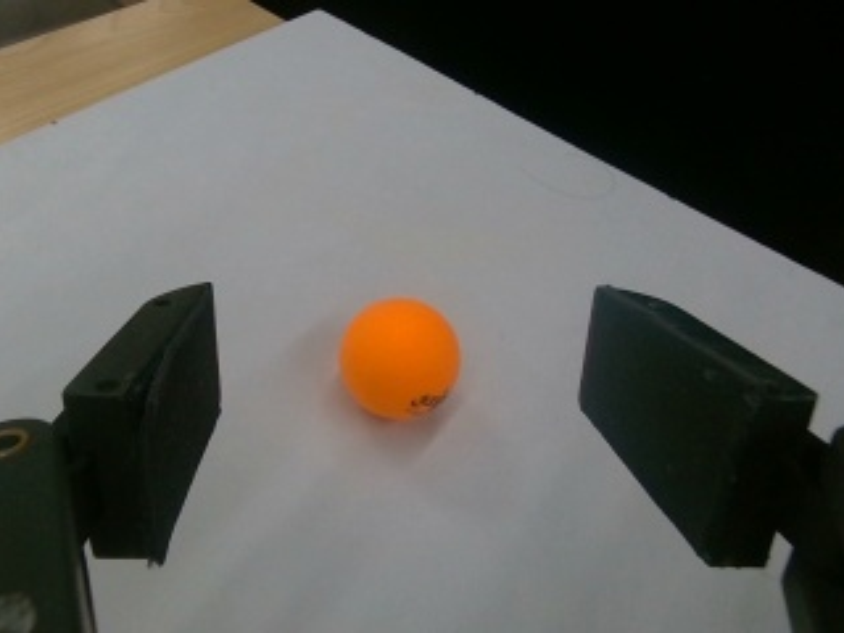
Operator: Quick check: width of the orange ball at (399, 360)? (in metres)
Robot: 0.039 m
